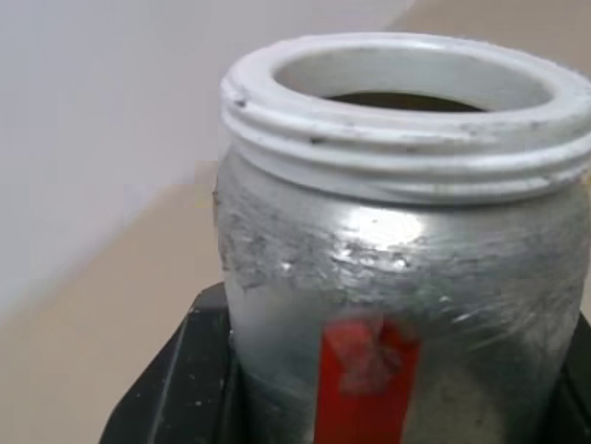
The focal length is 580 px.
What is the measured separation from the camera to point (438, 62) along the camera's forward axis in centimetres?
7.3

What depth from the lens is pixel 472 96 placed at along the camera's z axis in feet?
0.236

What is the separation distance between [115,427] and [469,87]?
0.057 m

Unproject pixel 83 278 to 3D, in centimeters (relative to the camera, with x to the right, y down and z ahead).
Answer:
(-18.7, 5.0, 51.6)

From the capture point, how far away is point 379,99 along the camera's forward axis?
0.075 metres

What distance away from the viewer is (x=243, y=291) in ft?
0.204

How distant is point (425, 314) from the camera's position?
0.178 feet

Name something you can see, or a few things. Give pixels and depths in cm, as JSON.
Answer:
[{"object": "silvery jar", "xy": [408, 239], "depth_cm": 5.4}]

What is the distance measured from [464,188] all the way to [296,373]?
2.5 centimetres

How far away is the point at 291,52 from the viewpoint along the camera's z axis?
0.069 metres

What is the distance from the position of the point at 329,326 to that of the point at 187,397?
0.018 m

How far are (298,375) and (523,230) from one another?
0.027 meters

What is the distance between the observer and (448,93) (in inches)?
2.88

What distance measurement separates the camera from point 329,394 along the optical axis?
0.057 meters

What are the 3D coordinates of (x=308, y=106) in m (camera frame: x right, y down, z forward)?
(0.001, -0.011, 0.055)
